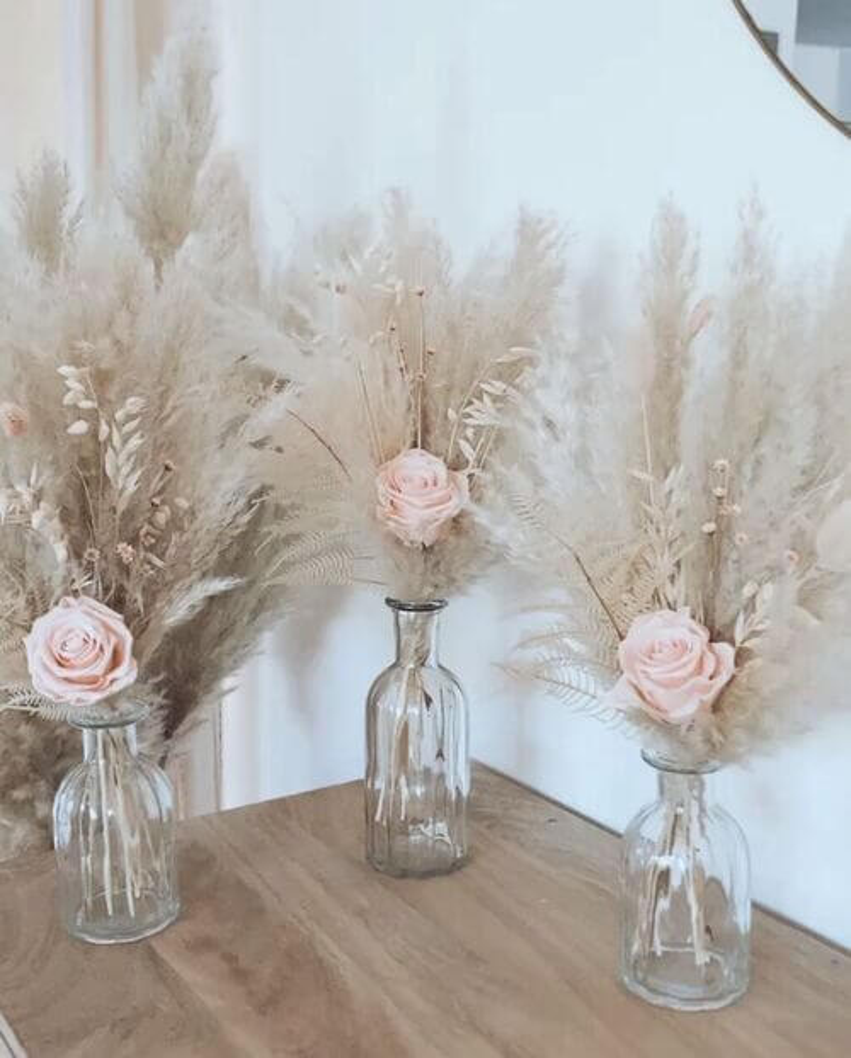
How far does the dried floral arrangement @ (417, 380) lie from the point of view of this shot? Answer in mm.
Around 1063 mm.
How far does the glass bottle base @ (685, 982) lie from the point of view of this shot? Answer in mm.
Around 967 mm.
How far does the pink rose @ (671, 667) lie from the point of view of this shot? Answer in mm.
Around 884 mm.
How far does the glass bottle rim @ (109, 715) lie from the point of view of this shot? Answer in mm.
Around 1036 mm.
How far does the glass vase with narrow neck @ (417, 752) lie from the point of view of this shot? Answer in mm.
Around 1146 mm.
How much jaw opening does the glass vase with narrow neck @ (417, 752) require? Answer in mm.
About 62 mm.
Please tell me how long the glass bottle rim @ (109, 715) is. Answer in mm.
About 47 mm.
